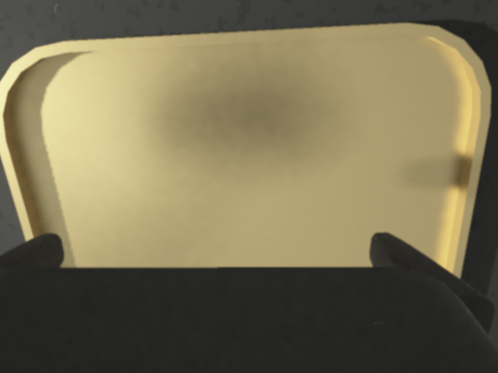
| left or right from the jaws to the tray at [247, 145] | right |
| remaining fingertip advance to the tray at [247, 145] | 6.9 centimetres |
